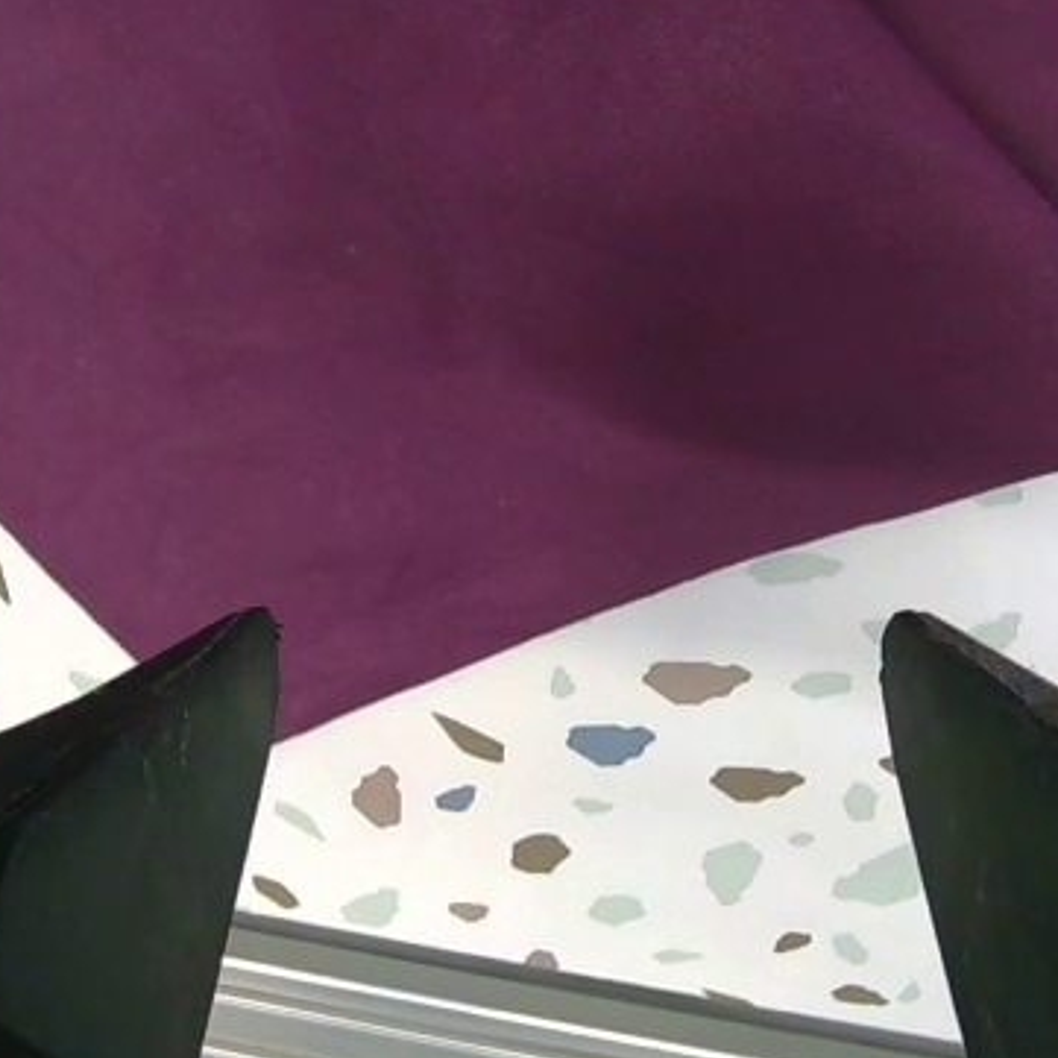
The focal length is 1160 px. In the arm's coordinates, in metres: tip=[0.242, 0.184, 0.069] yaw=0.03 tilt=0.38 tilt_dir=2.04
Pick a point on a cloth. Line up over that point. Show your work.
Cloth: pixel (426, 218)
Going straight down, the gripper lands at: (639, 431)
Offset right in the picture ≈ -0.035 m
Offset up in the picture ≈ 0.037 m
Picture right, in the arm's axes = (cos(yaw), sin(yaw)) = (cos(0.03), sin(0.03)) = (1.000, 0.030)
Picture up, in the arm's axes = (-sin(yaw), cos(yaw)) = (-0.030, 1.000)
Move = offset right · picture right + offset up · picture up = -0.035 · (1.000, 0.030) + 0.037 · (-0.030, 1.000) = (-0.036, 0.036) m
Target = tip + move = (0.242, 0.184) + (-0.036, 0.036) = (0.206, 0.220) m
Length of the move = √((-0.036)² + 0.036²) = 0.051 m
Lined up before the move (within 0.02 m)? 0.051 ≥ 0.02, so no
